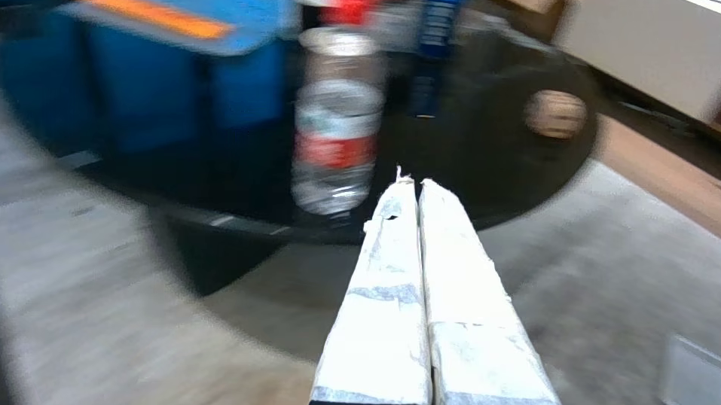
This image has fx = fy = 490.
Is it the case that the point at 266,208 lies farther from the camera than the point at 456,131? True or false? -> False
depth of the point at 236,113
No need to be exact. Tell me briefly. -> Looks like 68cm.
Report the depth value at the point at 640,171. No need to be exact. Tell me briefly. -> Roughly 147cm.
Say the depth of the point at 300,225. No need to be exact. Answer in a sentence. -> The camera is 51cm from the point at 300,225.
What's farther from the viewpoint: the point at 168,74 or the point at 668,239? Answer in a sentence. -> The more distant is the point at 668,239.
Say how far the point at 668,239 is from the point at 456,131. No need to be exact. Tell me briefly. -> roughly 87cm
